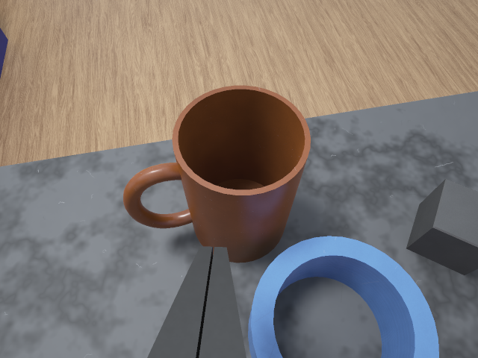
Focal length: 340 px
What lateral offset do the fingertips have to make up to be aligned with the cube?
right by 143 mm
Hey, is the mug within 60 mm of your fingertips right now? True or false?
false
The roll of tape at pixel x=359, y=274 closer than 70 mm to the fingertips? True or false?
false
Estimate the left/right move needed to align the gripper with pixel x=324, y=141.
right by 82 mm
how far till the fingertips are even with the cube
77 mm
Does aligning the hand with pixel x=144, y=201 involve moving right? True or false?
false
Determine if the end effector, advanced 90 mm along its pointing direction, would still be short of pixel x=346, y=128. True or false?
true
